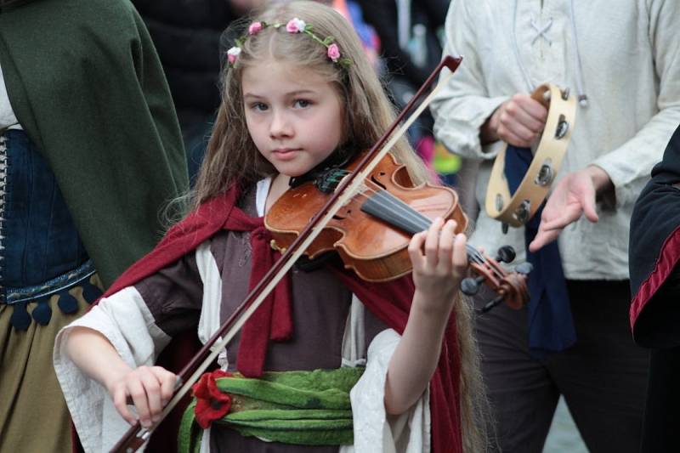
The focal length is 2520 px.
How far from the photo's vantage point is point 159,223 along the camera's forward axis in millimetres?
6871

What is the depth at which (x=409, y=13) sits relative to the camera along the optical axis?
1631cm

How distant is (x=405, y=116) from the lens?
208 inches

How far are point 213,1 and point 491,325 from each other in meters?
4.04

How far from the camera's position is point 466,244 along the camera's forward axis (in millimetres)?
4680

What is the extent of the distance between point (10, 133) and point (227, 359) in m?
1.20

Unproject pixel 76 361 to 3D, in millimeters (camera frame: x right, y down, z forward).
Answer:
(-573, 293, 5477)

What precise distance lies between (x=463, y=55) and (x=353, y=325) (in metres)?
1.93

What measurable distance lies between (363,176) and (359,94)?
52cm

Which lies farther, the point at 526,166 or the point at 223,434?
the point at 526,166

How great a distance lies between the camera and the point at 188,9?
34.6 feet

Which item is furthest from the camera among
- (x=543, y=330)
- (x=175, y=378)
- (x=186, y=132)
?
(x=186, y=132)

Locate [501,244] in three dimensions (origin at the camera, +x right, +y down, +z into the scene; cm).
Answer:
(44, 5, 688)

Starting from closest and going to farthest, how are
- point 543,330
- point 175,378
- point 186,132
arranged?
point 175,378, point 543,330, point 186,132

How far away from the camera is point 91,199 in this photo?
6.52 metres

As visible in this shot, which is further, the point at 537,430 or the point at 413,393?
the point at 537,430

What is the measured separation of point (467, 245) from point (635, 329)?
21.6 inches

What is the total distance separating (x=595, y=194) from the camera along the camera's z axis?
628 cm

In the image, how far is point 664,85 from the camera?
6551 millimetres

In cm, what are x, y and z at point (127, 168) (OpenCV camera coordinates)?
(-57, -15, 676)

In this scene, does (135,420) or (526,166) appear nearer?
(135,420)

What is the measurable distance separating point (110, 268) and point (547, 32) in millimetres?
1344

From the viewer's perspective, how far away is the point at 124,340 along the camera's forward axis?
5.48 m
